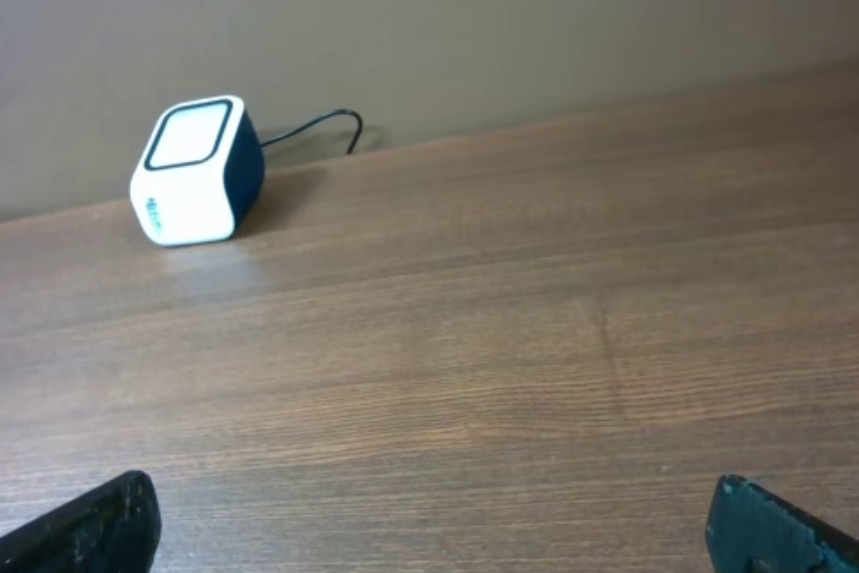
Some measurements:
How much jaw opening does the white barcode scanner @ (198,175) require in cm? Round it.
11
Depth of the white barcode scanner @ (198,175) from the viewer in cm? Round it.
47
